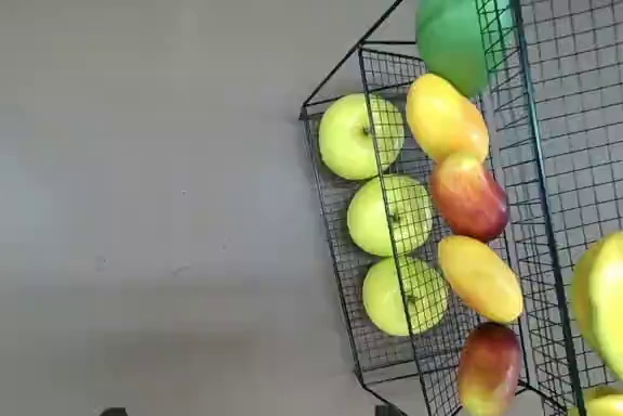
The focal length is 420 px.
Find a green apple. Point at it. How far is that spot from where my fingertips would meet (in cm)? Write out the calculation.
Where the fingertips would meet: pixel (255, 408), depth: about 15.6 cm
Green apple: pixel (408, 197), depth: about 53.5 cm
Ahead = object depth - fingertip depth = 53.5 - 15.6 = 37.9 cm
Right of the fingertips: about 17.5 cm
Down from the fingertips: about -13.7 cm
Distance = sqrt(ahead^2 + right^2 + down^2) = sqrt(37.9^2 + 17.5^2 + (-13.7)^2) = 43.9 cm
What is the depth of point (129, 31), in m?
0.608
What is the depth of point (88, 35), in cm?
60.8
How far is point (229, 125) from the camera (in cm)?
61.9
